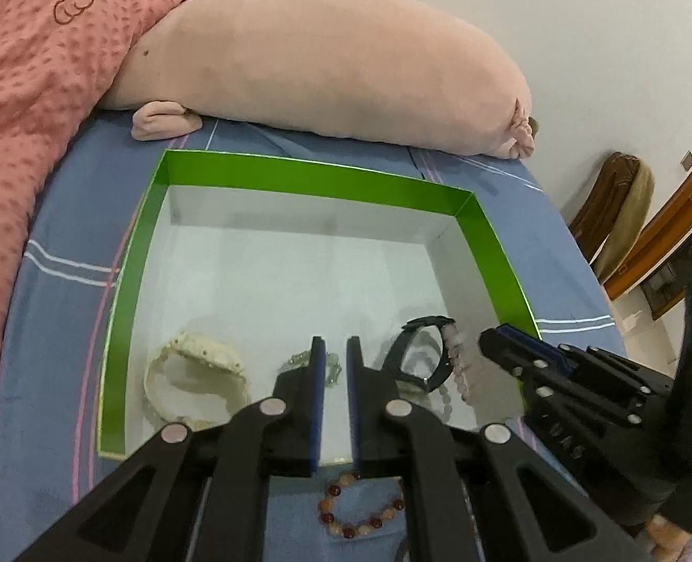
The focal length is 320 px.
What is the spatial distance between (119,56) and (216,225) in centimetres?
25.5

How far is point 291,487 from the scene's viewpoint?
17.0cm

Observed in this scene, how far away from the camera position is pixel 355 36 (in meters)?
0.287

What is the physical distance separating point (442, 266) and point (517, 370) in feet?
0.570

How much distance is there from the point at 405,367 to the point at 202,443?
18.7 centimetres

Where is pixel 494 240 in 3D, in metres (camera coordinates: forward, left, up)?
(0.256, -0.130, 0.034)

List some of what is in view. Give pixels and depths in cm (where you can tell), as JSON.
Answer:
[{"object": "cream watch", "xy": [195, 377], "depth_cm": 18.5}, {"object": "long pink plush toy", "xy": [325, 65], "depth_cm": 29.4}, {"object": "black watch", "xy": [418, 356], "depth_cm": 24.4}, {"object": "pink bead bracelet", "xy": [460, 361]}, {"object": "orange bead bracelet", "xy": [361, 506]}, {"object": "wooden chair", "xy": [615, 210]}]

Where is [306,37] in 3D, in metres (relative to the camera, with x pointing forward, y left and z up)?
(0.279, 0.042, 0.271)

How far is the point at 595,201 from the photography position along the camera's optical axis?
823mm

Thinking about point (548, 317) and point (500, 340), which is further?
point (548, 317)

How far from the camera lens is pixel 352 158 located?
378 mm

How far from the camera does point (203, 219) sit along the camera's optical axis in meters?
0.249

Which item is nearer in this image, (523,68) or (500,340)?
(500,340)

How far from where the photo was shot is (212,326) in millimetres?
211

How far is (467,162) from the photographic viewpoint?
1.586 feet

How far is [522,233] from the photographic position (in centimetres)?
41.7

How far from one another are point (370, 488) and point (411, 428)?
0.151 m

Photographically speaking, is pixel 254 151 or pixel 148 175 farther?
pixel 254 151
